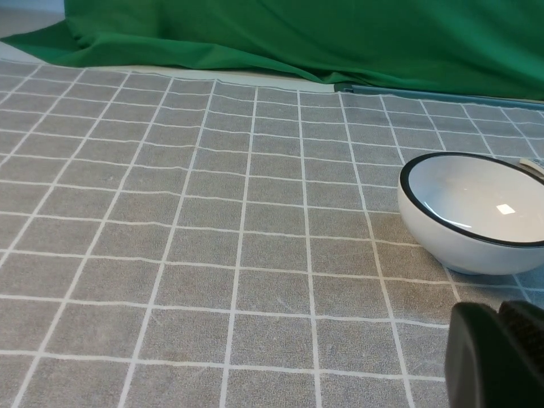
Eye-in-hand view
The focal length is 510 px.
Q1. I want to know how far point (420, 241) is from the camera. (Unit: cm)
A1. 33.4

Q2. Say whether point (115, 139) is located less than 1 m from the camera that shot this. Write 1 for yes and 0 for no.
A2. 1

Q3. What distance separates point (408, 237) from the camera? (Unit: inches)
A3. 14.9

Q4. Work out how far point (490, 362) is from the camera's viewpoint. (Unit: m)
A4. 0.091

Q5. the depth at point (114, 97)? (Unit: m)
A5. 0.533

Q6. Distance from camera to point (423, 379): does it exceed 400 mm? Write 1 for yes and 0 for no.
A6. 0

